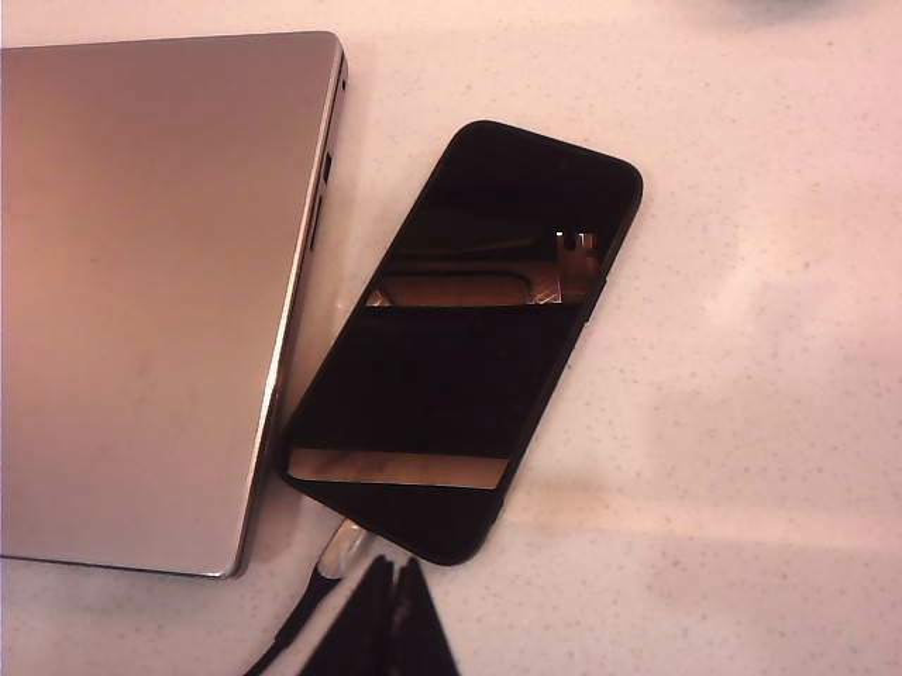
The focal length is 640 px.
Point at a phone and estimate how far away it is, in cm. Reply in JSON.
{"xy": [412, 426], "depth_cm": 22.3}
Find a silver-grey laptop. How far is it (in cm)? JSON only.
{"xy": [167, 162], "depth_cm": 26.8}
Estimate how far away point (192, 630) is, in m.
0.212
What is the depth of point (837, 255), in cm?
23.5
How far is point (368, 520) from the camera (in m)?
0.213
